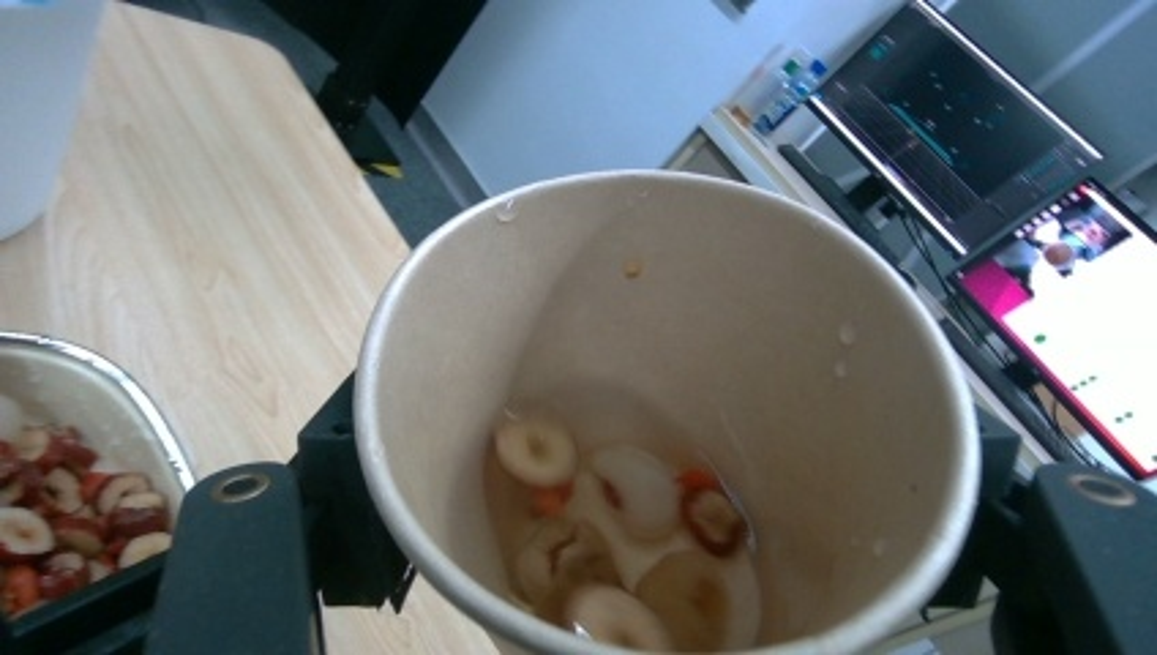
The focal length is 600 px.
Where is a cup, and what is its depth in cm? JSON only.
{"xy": [762, 315], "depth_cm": 10.0}
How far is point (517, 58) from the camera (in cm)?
167.5
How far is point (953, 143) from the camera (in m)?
1.507
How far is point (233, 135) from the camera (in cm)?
49.2
